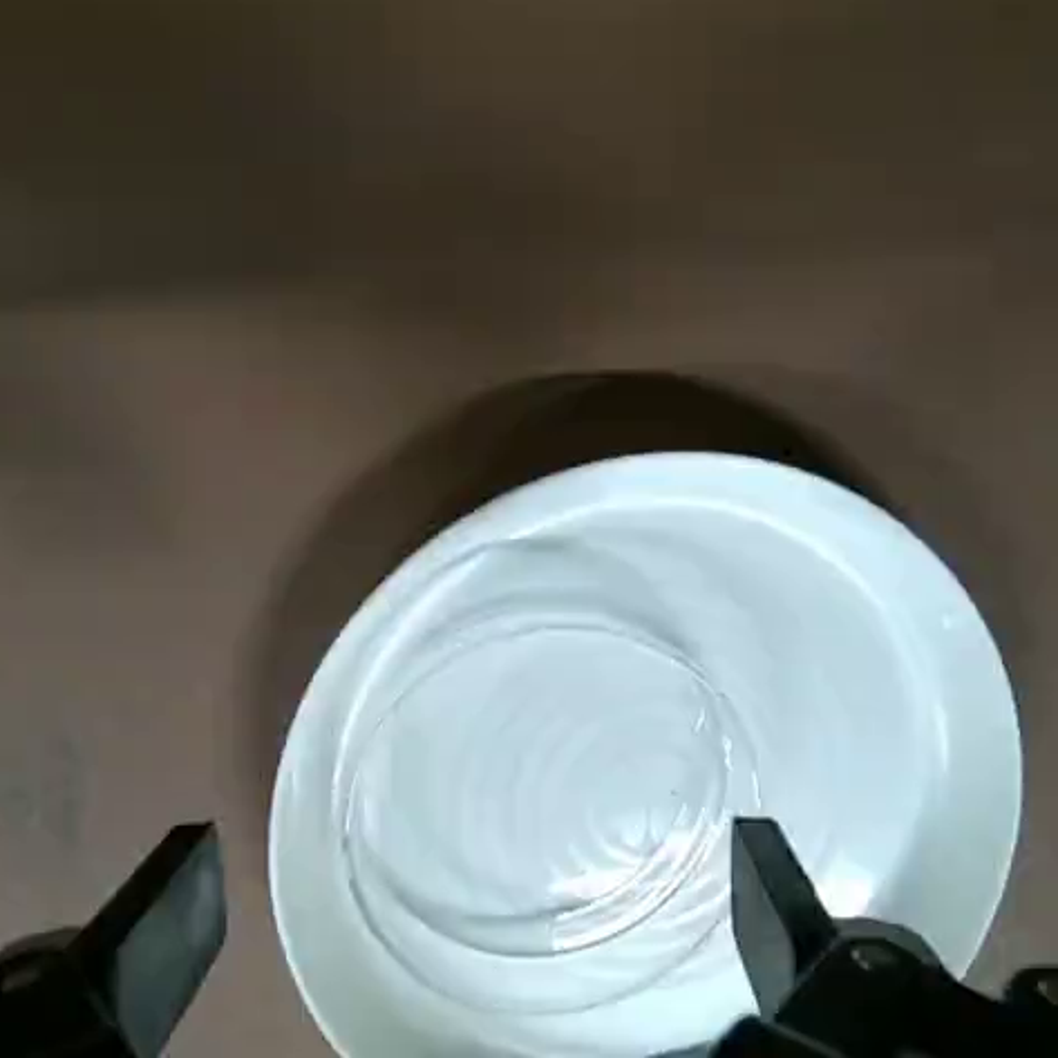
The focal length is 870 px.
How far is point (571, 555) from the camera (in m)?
0.205
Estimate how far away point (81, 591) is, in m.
0.194
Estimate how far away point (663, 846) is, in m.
0.224
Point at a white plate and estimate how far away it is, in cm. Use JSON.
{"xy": [685, 593], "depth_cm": 21.2}
